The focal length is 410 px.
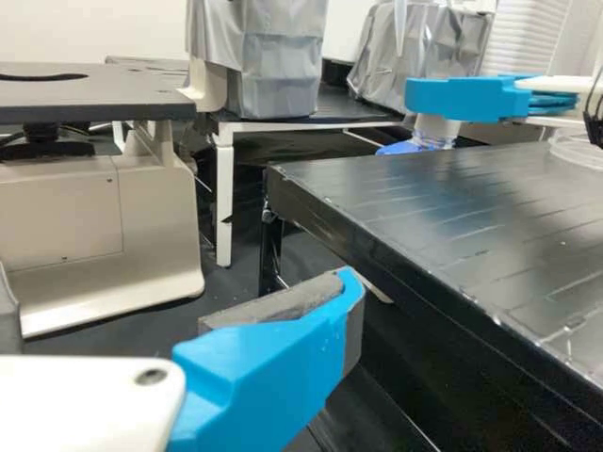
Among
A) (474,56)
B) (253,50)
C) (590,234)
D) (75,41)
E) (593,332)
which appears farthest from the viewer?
(75,41)

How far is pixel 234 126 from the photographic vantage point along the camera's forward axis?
375 mm

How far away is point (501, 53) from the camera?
18.99 inches

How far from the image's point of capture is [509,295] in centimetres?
15.7

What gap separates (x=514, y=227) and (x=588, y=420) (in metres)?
0.12

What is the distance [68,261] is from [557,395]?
0.33 m

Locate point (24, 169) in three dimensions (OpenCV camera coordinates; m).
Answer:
(-0.207, -0.043, 0.311)

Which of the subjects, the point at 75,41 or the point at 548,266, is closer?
the point at 548,266

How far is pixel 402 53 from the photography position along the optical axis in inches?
17.33

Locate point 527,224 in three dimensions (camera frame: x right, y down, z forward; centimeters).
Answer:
(12.1, -0.1, 22.2)

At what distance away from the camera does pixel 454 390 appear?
0.31 meters

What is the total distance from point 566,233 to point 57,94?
1.065ft

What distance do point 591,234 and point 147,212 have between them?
31.1 cm

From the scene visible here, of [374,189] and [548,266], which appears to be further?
[374,189]

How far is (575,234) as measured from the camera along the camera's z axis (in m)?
0.22

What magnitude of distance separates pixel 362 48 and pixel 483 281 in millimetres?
443

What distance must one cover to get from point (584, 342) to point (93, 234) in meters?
0.33

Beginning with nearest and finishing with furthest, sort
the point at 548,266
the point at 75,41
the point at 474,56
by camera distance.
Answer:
the point at 548,266 → the point at 474,56 → the point at 75,41

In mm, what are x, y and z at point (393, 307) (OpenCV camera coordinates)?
(88, 78, 394)

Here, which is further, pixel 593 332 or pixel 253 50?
pixel 253 50

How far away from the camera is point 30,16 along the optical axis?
0.80 m

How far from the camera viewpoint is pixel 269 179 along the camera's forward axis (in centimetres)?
27.5

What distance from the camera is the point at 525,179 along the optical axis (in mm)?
301
